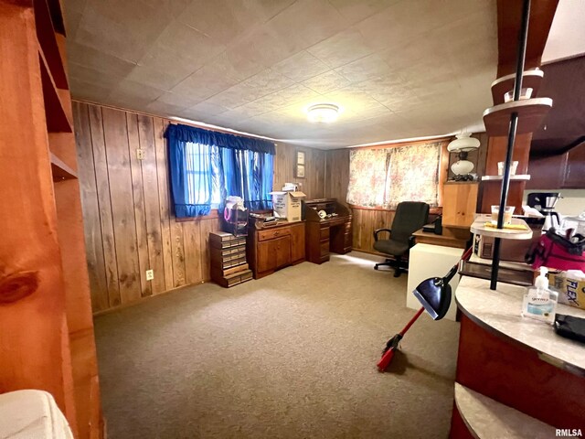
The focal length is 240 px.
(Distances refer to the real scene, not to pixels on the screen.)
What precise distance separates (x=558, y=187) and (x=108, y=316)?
439cm

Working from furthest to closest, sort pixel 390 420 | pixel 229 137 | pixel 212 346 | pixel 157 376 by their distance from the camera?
pixel 229 137
pixel 212 346
pixel 157 376
pixel 390 420

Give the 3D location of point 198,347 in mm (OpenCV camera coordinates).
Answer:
(-782, 1072, 1998)

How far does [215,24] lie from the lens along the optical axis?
1213 millimetres

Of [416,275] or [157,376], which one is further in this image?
[416,275]

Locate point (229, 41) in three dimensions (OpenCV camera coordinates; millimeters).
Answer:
(-354, -1006, 1354)

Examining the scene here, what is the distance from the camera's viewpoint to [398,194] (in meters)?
4.28

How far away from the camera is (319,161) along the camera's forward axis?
5121 millimetres

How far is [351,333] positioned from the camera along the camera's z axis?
2.19m

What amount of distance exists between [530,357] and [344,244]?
12.6ft

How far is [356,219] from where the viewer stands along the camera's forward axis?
4934 mm

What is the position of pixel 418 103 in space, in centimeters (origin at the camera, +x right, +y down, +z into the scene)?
(121, -112, 231)

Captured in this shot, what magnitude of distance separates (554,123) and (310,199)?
11.9ft

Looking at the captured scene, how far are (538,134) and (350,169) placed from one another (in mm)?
3118

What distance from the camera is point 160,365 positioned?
5.96 feet

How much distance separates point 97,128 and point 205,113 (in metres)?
1.05

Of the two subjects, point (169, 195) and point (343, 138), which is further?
point (343, 138)

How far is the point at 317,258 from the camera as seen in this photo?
13.6 feet

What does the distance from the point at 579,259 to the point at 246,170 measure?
3.39 m

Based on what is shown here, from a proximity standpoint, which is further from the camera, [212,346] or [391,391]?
[212,346]

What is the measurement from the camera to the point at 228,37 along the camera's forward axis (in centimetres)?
132

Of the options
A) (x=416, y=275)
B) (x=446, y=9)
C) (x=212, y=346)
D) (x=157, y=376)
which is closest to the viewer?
(x=446, y=9)

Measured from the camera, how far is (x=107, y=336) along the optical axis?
2.16m
